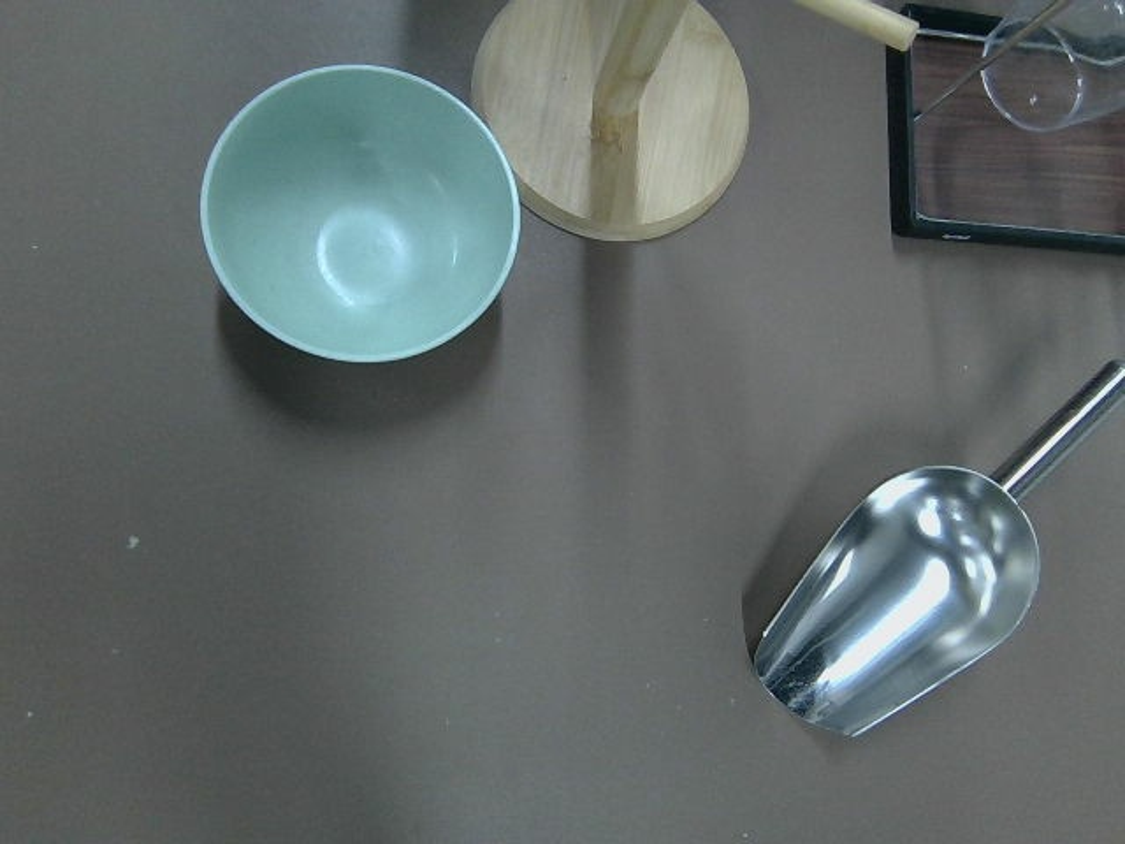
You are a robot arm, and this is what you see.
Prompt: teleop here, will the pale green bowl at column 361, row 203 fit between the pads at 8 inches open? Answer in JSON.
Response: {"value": true}

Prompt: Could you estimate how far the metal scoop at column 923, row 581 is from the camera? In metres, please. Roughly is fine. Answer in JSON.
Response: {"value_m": 0.41}

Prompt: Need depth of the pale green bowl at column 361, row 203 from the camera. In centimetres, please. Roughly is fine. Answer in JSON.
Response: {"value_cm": 40}

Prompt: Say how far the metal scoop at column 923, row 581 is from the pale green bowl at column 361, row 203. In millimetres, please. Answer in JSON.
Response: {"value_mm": 339}

